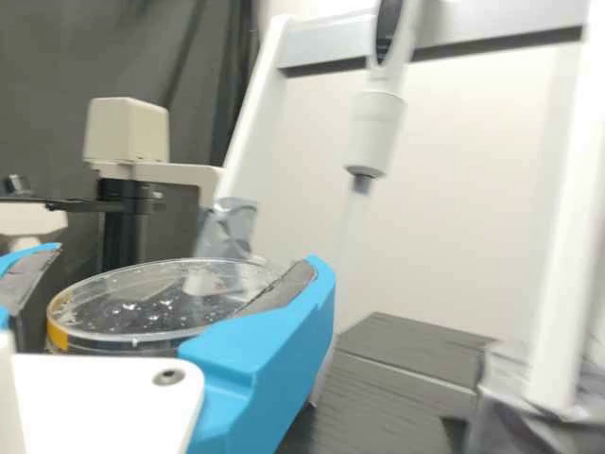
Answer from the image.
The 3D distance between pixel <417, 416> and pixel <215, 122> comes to 118.1 cm.
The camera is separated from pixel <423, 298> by 88.3 cm.
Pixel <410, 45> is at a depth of 32.7 cm.
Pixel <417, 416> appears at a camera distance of 44.3 cm.
